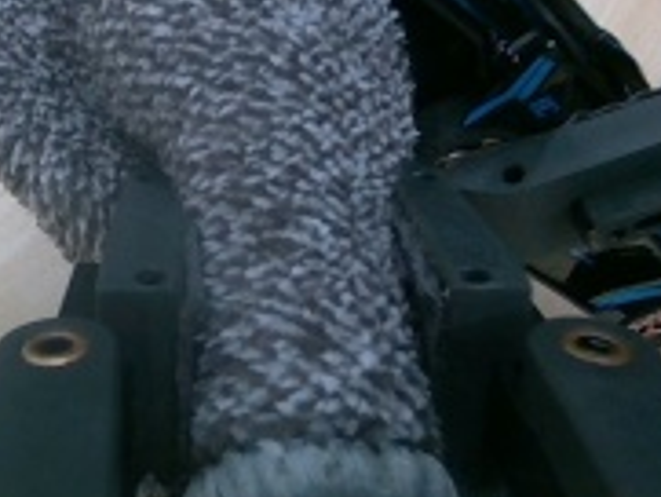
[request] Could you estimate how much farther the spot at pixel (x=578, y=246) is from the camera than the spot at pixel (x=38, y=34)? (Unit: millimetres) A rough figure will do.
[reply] 24 mm
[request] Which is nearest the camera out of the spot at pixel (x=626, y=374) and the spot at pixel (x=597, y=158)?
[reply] the spot at pixel (x=626, y=374)
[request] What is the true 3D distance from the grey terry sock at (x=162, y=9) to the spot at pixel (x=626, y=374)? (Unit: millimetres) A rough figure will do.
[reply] 63 mm
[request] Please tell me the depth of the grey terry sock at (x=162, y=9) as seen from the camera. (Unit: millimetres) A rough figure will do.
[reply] 93 mm
